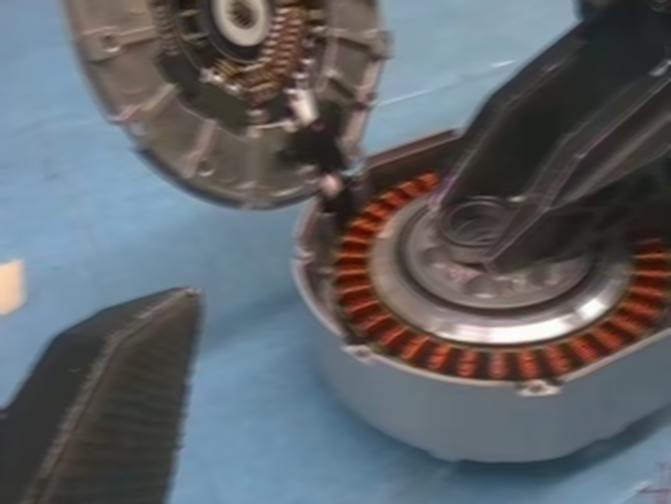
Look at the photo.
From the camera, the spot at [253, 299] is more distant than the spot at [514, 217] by 6.0 cm.
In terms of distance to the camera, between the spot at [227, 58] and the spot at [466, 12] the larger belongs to the spot at [466, 12].
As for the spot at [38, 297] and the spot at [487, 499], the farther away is the spot at [38, 297].
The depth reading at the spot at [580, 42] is 17.4 cm.
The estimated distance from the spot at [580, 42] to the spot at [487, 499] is 10.7 cm.
